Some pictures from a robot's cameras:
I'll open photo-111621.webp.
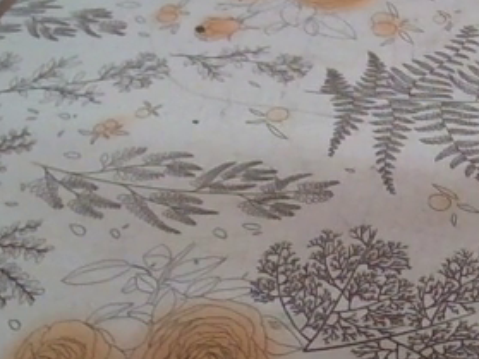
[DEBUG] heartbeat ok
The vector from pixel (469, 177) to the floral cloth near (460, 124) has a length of 27 mm.
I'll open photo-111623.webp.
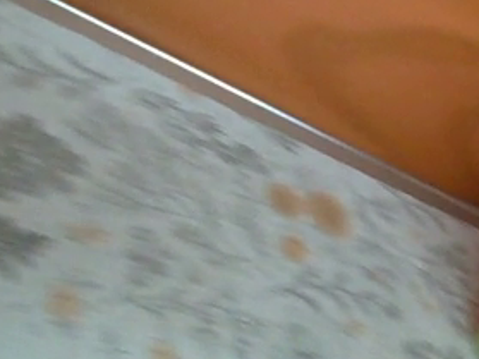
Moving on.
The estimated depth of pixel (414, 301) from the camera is 497 mm.
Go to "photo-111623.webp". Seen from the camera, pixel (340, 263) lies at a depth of 475 mm.
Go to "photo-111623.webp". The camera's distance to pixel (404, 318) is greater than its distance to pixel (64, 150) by 82 mm.
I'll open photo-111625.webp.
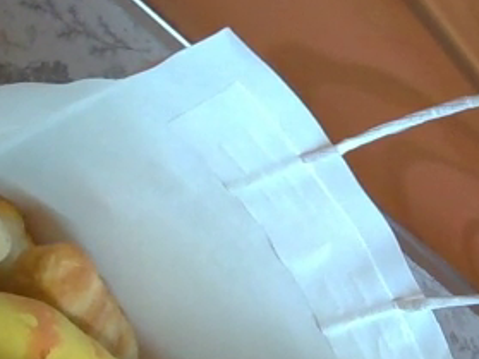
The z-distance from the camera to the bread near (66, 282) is 282 mm.
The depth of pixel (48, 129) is 270 mm.
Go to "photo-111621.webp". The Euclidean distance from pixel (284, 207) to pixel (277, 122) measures 42 mm.
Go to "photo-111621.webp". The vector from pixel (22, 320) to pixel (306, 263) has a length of 85 mm.
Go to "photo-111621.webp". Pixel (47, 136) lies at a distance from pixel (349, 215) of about 121 mm.
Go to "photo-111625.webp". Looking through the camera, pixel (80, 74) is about 521 mm away.
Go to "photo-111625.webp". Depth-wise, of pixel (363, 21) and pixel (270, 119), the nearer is pixel (270, 119).
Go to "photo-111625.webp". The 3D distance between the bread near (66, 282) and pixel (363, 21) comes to 396 mm.
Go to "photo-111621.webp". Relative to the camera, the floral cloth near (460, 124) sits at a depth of 235 mm.
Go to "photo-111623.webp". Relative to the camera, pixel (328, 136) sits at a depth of 580 mm.
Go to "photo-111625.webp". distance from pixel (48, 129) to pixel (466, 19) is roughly 412 mm
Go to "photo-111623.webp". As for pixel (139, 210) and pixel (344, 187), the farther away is pixel (344, 187).
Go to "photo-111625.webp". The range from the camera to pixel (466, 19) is 562 mm.
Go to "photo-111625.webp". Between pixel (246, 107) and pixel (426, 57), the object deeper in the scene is pixel (426, 57).
